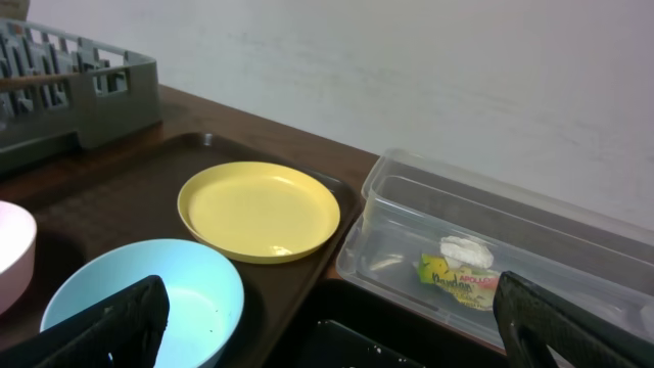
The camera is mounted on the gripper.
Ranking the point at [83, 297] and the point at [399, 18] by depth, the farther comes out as the point at [399, 18].
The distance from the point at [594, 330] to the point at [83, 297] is 30.1 cm.
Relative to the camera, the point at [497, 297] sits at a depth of 9.2 cm.
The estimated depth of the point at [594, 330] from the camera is 6.2 cm.
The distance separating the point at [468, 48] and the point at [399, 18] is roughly 11.6 cm.
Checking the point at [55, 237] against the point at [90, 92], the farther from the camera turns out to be the point at [90, 92].
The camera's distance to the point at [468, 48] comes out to 50.0 cm.
